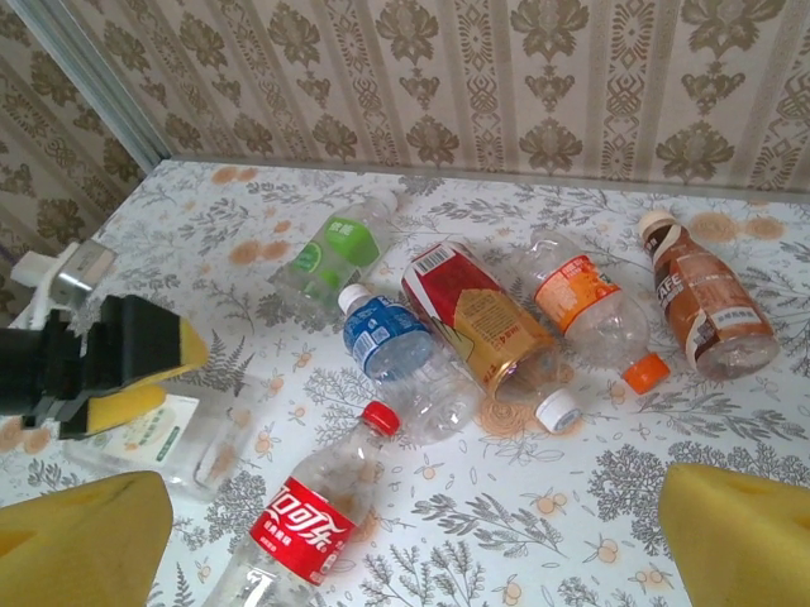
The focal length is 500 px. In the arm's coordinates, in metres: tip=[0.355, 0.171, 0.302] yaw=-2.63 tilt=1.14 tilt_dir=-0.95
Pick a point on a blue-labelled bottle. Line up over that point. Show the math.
Blue-labelled bottle: pixel (380, 339)
Spot straight below the gripper: below the picture
Offset right in the picture ≈ -0.075 m
Offset up in the picture ≈ 0.198 m
Picture right, in the arm's axes = (cos(yaw), sin(yaw)) = (cos(-2.63), sin(-2.63)) = (-0.872, -0.490)
Picture up, in the arm's axes = (-sin(yaw), cos(yaw)) = (0.490, -0.872)
Move = offset right × picture right + offset up × picture up = -0.075 × (-0.872, -0.490) + 0.198 × (0.490, -0.872) = (0.162, -0.136) m
New position = tip + move = (0.355, 0.171) + (0.162, -0.136) = (0.517, 0.035) m
Length of the move = √(0.162² + (-0.136)²) = 0.212 m
Lined up to begin with (within 0.02 m)? 0.212 ≥ 0.02, so no
